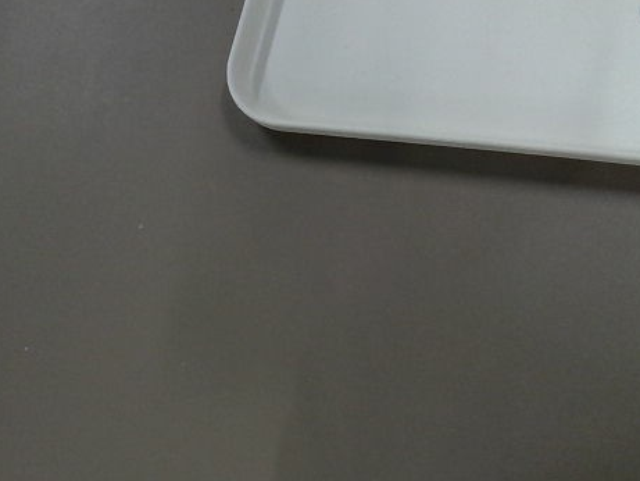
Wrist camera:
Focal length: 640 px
real distance the point at <633, 49> to the point at <353, 387> - 7.7 in.
the point at <145, 109> rearward offset from the point at <353, 387> - 2.8 in.
lens-to-point at <307, 148> distance - 12.2 in.
